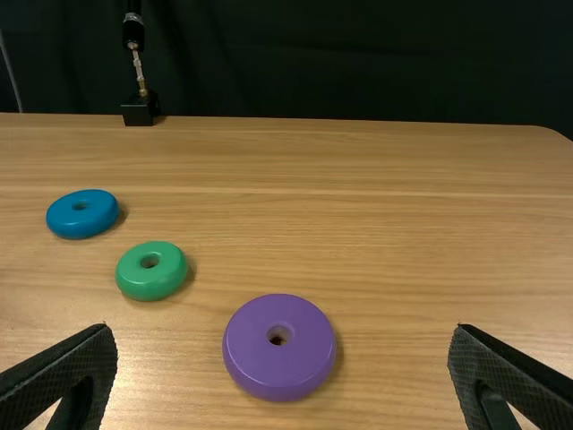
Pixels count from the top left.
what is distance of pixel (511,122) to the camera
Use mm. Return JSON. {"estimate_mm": 673}
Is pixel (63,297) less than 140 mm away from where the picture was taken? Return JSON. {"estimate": false}
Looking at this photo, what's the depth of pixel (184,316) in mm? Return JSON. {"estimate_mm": 271}
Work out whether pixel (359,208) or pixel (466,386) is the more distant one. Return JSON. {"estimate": "pixel (359,208)"}
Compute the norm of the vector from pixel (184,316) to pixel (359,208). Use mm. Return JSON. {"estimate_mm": 221}
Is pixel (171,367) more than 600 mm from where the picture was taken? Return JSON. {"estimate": false}
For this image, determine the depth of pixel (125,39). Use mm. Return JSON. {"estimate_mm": 535}
